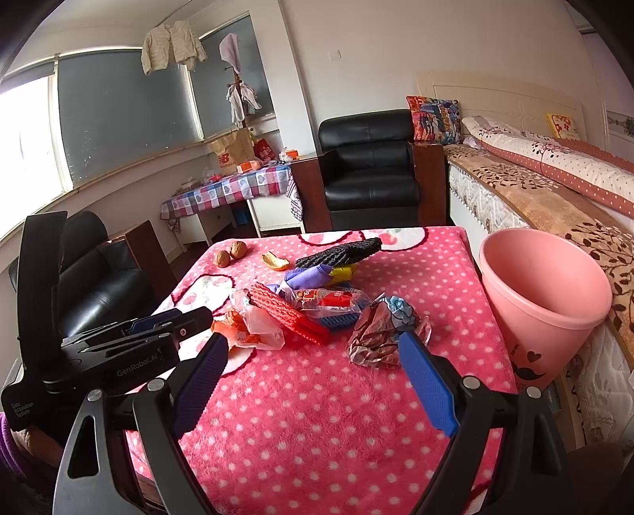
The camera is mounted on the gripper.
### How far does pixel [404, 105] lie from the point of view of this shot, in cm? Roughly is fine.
~152 cm

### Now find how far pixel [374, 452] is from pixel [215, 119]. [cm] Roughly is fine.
~273 cm

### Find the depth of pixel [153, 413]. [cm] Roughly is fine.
~5 cm

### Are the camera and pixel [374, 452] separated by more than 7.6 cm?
yes

